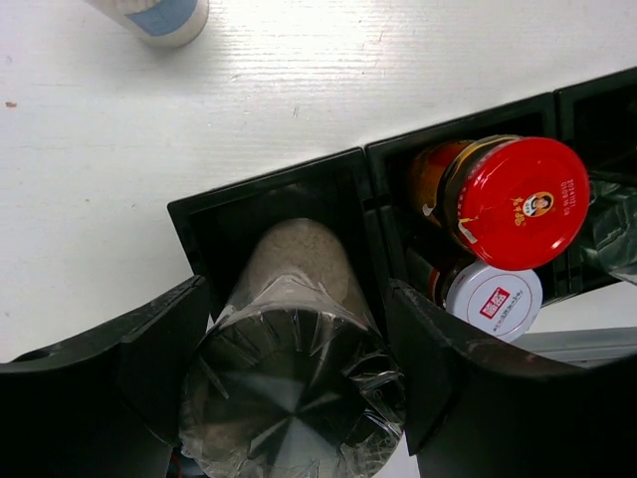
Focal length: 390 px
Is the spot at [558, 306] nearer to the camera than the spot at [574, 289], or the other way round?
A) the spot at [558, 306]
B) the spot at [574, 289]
B
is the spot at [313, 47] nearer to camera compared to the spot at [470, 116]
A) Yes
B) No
B
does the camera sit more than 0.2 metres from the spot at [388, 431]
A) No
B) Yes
A
